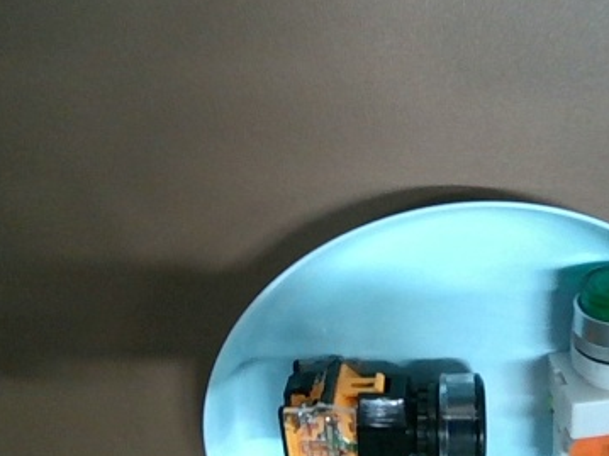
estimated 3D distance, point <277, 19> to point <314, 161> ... 0.042 metres
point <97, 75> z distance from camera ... 0.199 metres
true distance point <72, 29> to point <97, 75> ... 0.013 metres
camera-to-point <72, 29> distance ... 0.194 metres
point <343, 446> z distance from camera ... 0.210 metres
